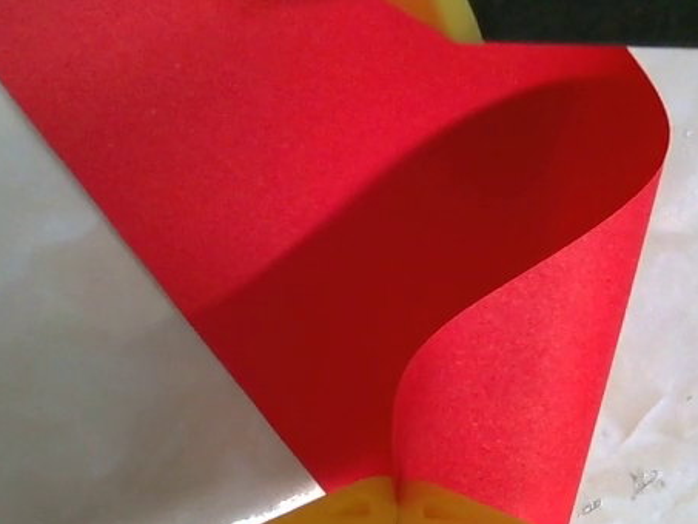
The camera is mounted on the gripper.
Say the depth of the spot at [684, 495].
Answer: roughly 0.142 metres
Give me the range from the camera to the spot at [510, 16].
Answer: roughly 0.070 metres
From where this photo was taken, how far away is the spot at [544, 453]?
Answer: roughly 0.125 metres
